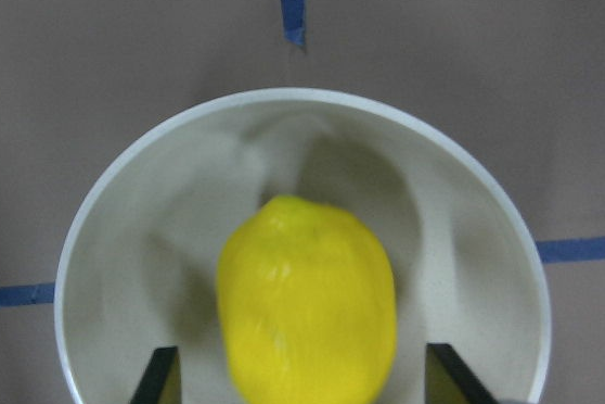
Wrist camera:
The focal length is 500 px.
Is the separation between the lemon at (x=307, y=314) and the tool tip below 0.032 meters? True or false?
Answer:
true
